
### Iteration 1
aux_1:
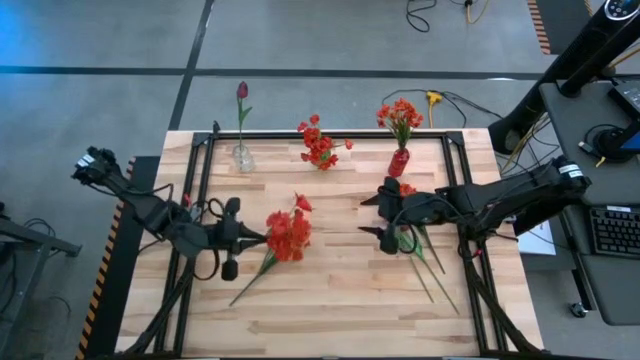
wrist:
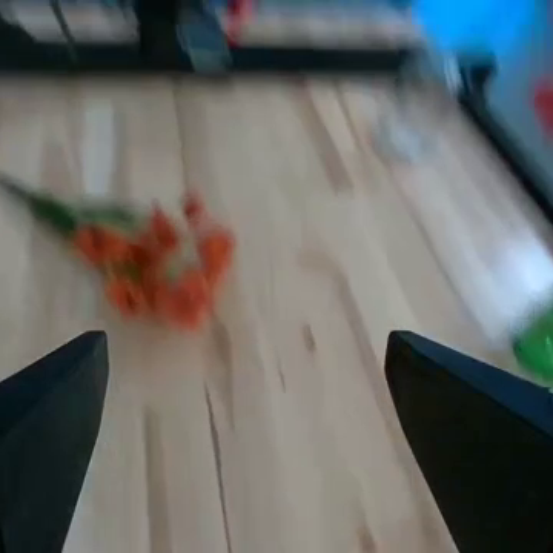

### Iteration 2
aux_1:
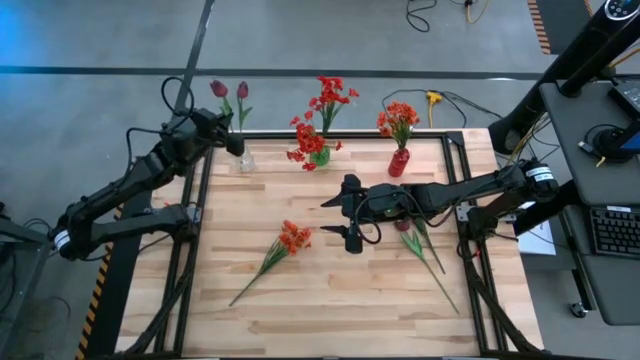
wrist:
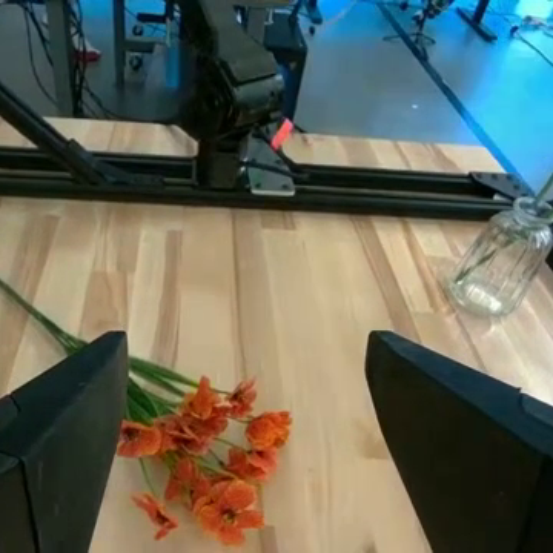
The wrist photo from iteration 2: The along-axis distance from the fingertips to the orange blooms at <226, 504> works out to 5 inches.
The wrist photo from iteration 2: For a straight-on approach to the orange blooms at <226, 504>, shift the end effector 0 inches to the left and 7 inches down.
